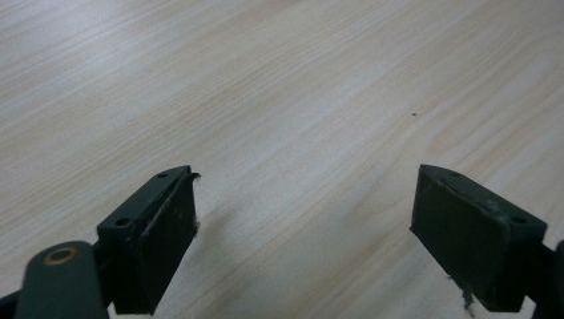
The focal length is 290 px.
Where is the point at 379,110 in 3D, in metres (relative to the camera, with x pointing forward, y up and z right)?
(0.138, 0.023, 0.048)

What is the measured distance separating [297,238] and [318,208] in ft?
0.051

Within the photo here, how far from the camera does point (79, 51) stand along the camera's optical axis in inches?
6.30

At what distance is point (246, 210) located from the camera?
12.3cm

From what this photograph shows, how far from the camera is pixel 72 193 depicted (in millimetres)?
131

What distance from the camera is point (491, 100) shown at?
0.450 ft

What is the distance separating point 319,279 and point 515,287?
0.063 m

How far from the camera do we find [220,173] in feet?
0.426

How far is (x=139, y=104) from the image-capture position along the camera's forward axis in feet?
0.478

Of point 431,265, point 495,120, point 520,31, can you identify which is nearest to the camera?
point 431,265

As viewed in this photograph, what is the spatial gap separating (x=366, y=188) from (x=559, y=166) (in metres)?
0.082

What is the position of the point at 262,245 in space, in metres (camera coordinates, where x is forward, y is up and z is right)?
(0.117, -0.035, -0.007)

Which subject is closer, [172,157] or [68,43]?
[172,157]

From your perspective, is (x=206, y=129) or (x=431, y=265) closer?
(x=431, y=265)

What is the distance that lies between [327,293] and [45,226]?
12.4 cm

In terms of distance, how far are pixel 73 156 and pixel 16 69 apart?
6.9 cm

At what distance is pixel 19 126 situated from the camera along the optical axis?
146 mm

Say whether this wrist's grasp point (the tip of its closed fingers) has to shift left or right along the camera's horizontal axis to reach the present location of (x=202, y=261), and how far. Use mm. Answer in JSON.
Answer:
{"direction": "left", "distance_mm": 42}

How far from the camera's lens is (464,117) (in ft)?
0.440

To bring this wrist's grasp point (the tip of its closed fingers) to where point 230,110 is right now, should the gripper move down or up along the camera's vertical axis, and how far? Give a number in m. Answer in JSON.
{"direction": "up", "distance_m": 0.030}

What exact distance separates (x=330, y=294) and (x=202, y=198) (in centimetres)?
6.6

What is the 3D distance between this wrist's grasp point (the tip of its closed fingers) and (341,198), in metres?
0.021

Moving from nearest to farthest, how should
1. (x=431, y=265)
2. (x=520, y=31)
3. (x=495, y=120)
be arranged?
(x=431, y=265) < (x=495, y=120) < (x=520, y=31)

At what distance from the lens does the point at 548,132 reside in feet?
0.421

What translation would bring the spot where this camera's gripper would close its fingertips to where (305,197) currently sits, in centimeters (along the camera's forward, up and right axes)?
(1.1, -1.0, 0.0)

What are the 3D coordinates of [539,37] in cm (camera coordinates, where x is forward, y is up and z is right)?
(15.3, 6.5, 13.9)

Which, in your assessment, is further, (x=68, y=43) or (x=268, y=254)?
(x=68, y=43)
